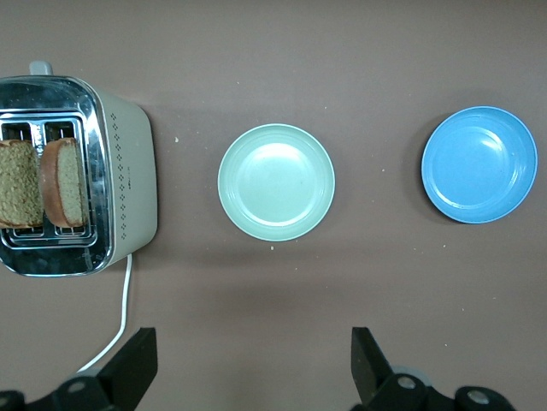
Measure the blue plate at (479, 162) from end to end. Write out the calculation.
Real size: about 19.6 cm
Edges: (437, 206), (521, 122)
Apparent size = sqrt((521 - 437)^2 + (206 - 122)^2) = 119 px
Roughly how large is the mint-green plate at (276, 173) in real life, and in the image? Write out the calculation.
Real size: about 19.8 cm
Edges: (276, 124), (276, 241)
Apparent size = 241 - 124 = 117 px
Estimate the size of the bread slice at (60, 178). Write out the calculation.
Real size: about 9.9 cm
Edges: (56, 140), (67, 227)
Apparent size = sqrt((67 - 56)^2 + (227 - 140)^2) = 88 px
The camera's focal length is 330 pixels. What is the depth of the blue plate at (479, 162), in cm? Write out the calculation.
Depth = focal length * real size / apparent size = 330 * 19.6 / 119 = 54.4 cm
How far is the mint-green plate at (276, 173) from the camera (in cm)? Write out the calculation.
Depth = focal length * real size / apparent size = 330 * 19.8 / 117 = 55.8 cm
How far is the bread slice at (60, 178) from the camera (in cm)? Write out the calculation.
Depth = focal length * real size / apparent size = 330 * 9.9 / 88 = 37.1 cm
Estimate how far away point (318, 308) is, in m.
0.613
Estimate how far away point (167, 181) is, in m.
0.584
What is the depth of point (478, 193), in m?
0.573
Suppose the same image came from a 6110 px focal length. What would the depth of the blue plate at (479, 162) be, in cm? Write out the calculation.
Depth = focal length * real size / apparent size = 6110 * 19.6 / 119 = 1006.4 cm
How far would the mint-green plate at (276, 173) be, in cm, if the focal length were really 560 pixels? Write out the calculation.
Depth = focal length * real size / apparent size = 560 * 19.8 / 117 = 94.8 cm
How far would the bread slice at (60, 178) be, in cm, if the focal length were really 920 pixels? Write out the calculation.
Depth = focal length * real size / apparent size = 920 * 9.9 / 88 = 103.5 cm
